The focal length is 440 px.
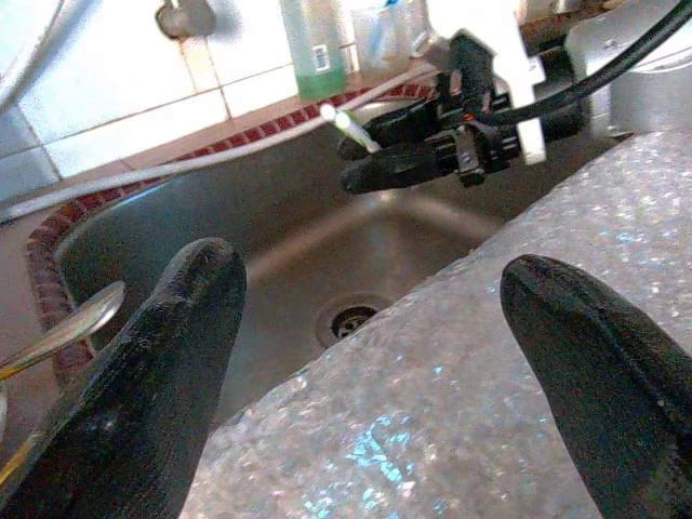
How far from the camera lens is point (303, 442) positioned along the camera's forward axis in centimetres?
11.1

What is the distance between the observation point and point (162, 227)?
423 mm

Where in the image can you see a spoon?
(65, 325)

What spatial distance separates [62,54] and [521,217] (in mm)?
442

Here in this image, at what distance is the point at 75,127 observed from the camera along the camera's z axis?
0.427 m

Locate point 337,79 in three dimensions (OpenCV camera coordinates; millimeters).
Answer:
(-13, -218, 526)

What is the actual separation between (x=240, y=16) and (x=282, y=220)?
235 millimetres

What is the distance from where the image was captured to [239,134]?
46.8cm

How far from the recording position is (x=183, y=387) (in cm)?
6.9

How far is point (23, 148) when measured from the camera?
16.05 inches

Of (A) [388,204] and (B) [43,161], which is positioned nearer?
(B) [43,161]

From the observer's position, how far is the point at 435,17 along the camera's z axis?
19.4cm

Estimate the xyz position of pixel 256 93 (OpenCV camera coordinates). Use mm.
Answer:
(-113, -204, 533)

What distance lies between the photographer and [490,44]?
0.652ft

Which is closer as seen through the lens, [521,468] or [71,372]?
[521,468]

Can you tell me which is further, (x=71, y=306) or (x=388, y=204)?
(x=388, y=204)

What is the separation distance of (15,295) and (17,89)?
0.228 m

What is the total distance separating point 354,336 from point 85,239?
1.082 ft
